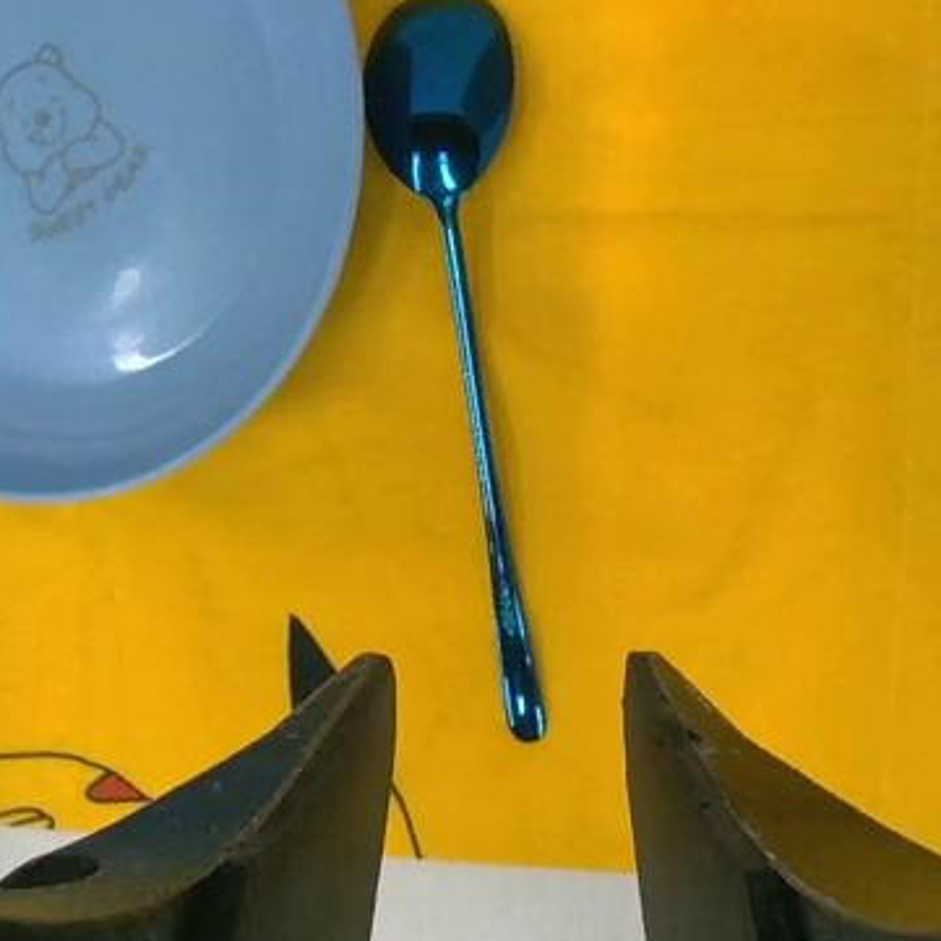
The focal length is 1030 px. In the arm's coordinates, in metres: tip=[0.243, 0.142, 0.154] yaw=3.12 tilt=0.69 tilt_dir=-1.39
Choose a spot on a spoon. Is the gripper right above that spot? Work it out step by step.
Spoon: at (470, 340)
Going straight down, the gripper lands at: (595, 502)
Offset right in the picture ~ -0.034 m
Offset up in the picture ~ 0.044 m
Picture right, in the arm's axes = (cos(yaw), sin(yaw)) = (cos(3.12), sin(3.12)) = (-1.000, 0.022)
Picture up, in the arm's axes = (-sin(yaw), cos(yaw)) = (-0.022, -1.000)
Move = offset right * picture right + offset up * picture up = -0.034 * (-1.000, 0.022) + 0.044 * (-0.022, -1.000) = (0.033, -0.045) m
Goal = tip + move = (0.243, 0.142) + (0.033, -0.045) = (0.276, 0.097) m
Distance to move = sqrt(0.033**2 + (-0.045)**2) = 0.056 m
Lined up (within 0.02 m)? 0.056 >= 0.02, so no
